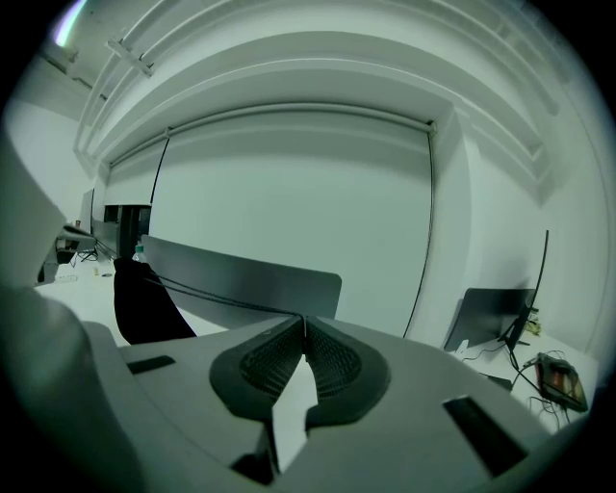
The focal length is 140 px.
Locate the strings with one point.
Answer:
[220, 296]

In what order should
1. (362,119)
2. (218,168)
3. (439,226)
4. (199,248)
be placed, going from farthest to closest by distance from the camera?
(218,168) > (362,119) > (439,226) > (199,248)

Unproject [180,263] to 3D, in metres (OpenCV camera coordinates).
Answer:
(-0.426, 0.060, 0.394)

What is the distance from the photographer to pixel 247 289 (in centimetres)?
36.9

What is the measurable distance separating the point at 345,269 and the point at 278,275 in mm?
335

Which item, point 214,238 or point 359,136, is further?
point 214,238

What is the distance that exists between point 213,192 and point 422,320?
1.183 meters

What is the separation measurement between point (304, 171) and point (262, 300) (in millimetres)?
540

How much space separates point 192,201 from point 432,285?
1.262 metres

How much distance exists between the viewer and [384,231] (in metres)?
0.574

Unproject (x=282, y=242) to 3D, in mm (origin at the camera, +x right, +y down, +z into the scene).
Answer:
(-111, -15, 626)

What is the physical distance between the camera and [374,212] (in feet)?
1.889

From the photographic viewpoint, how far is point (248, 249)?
0.646 meters

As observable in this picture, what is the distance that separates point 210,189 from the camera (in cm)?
66.2

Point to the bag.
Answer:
(143,304)

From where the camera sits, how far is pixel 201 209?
26.45 inches

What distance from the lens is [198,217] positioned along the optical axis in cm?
67.6

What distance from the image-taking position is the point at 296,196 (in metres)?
0.611

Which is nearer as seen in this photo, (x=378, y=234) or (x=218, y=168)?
(x=378, y=234)
